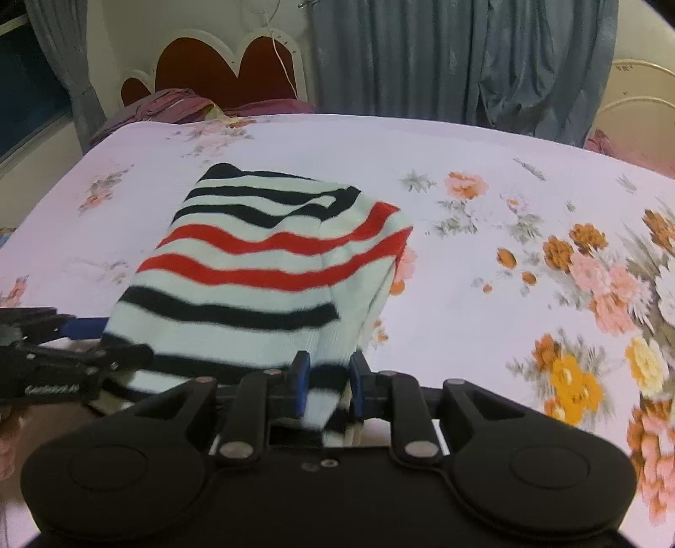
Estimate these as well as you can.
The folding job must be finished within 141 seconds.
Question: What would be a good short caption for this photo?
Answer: Gripper holding striped knitwear over floral fabric

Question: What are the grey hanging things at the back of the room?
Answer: Curtains

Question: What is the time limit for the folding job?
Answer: 141 seconds

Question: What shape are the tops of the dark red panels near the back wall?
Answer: They have rounded tops that dip in the middle, like a heart.

Question: Work out how far the red heart-shaped headboard at (x=220, y=72) is from the camera's viewpoint.
Answer: Approximately 136.3 cm

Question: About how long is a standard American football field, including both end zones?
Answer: It is 120 yards long, or about 110 metres.

